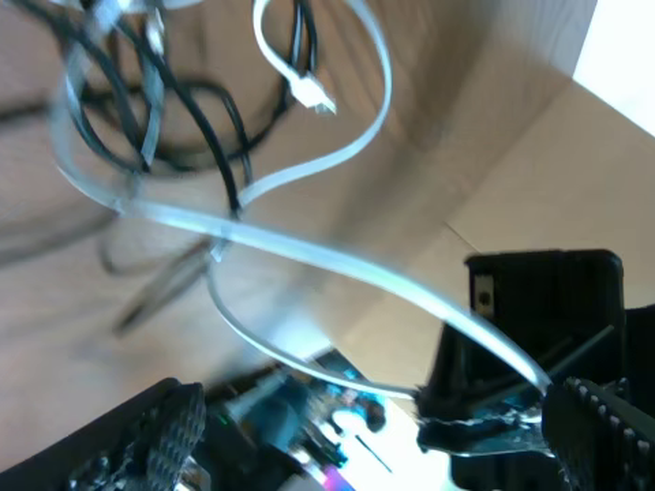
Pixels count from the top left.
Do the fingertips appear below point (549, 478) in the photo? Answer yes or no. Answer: No.
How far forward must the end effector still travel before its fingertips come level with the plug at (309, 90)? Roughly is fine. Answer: Estimated 21 centimeters.
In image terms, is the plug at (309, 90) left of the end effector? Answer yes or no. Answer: Yes
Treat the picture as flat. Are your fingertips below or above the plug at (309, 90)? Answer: In the picture, the fingertips are below the plug at (309, 90).
